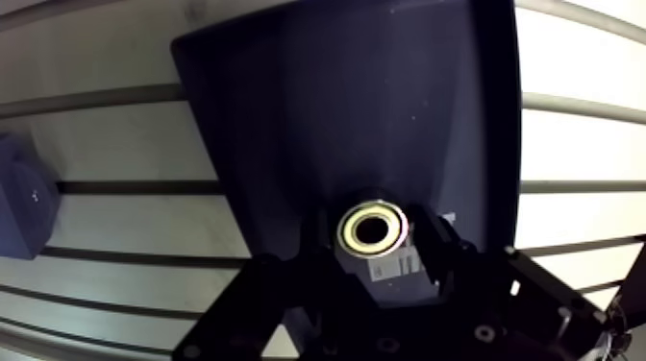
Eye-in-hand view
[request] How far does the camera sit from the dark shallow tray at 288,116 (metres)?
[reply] 0.155 m
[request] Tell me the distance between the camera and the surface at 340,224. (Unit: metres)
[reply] 0.173 m
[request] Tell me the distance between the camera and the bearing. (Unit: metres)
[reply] 0.178 m
